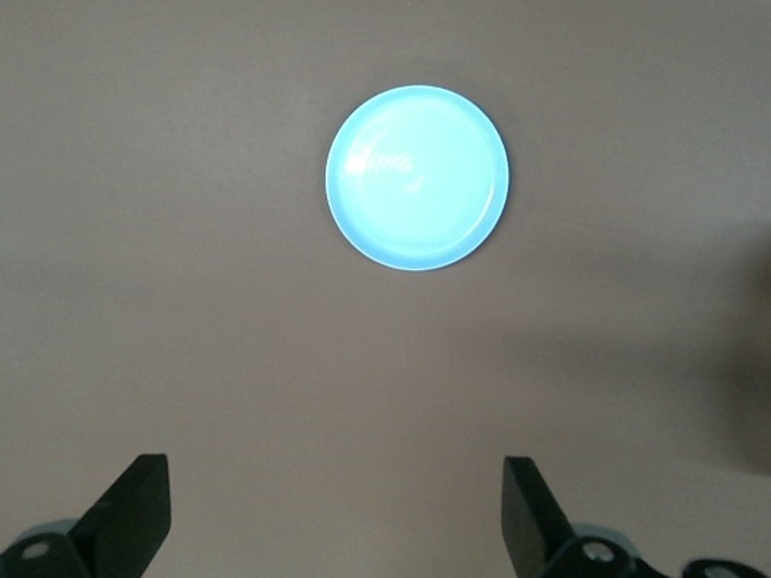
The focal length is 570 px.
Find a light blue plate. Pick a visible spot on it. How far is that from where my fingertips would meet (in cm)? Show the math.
Where the fingertips would meet: at (335, 488), depth ~ 16.4 cm
Light blue plate: at (416, 180), depth ~ 58.5 cm
Forward = object depth - fingertip depth = 58.5 - 16.4 = 42.1 cm
Right of the fingertips ~ 5.8 cm
Down from the fingertips ~ -16.0 cm
Distance = sqrt(forward**2 + right**2 + down**2) = sqrt(42.1**2 + 5.8**2 + (-16.0)**2) = 45.4 cm
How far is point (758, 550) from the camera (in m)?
0.588
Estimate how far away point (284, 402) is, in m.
0.648
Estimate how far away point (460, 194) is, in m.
0.579
